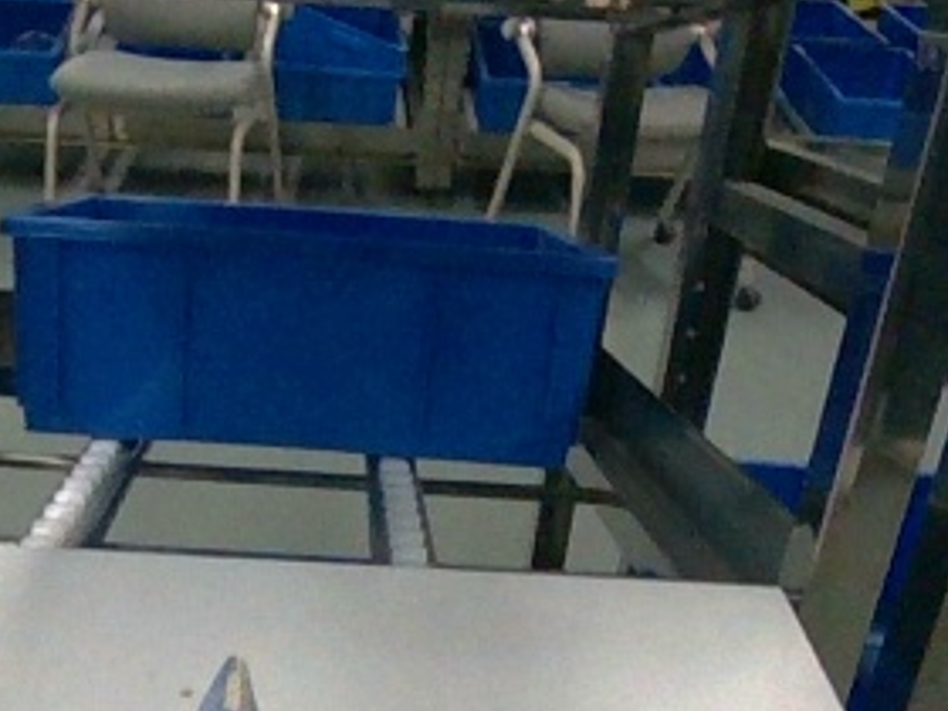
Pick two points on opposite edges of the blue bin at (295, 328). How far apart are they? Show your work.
Real size ≈ 45.8 cm
Edge pixels: (19, 310), (597, 348)
Size in pixels = √((597 - 19)² + (348 - 310)²) = 579 px
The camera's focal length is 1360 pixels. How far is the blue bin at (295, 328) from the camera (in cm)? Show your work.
Depth = focal length · real size / size in pixels = 1360 · 45.8 / 579 = 107.6 cm
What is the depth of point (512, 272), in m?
1.049
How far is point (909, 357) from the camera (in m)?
0.608
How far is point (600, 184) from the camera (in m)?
1.300
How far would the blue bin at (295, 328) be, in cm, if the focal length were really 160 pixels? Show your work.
Depth = focal length · real size / size in pixels = 160 · 45.8 / 579 = 12.7 cm
